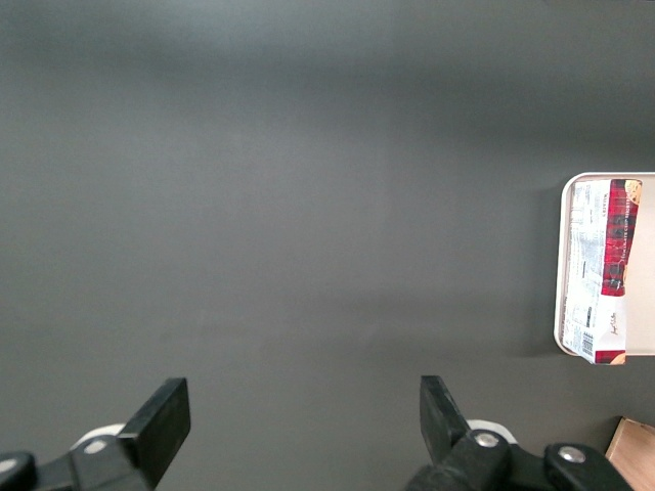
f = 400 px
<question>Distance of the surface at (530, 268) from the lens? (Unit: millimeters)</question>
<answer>568</answer>
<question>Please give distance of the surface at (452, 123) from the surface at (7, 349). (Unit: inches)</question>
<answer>27.9</answer>
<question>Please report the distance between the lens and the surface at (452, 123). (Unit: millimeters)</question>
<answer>541</answer>
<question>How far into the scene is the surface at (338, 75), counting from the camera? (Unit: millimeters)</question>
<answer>529</answer>
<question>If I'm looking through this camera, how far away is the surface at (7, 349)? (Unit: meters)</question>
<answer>0.570</answer>
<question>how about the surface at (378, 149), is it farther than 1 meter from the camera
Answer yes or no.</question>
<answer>no</answer>
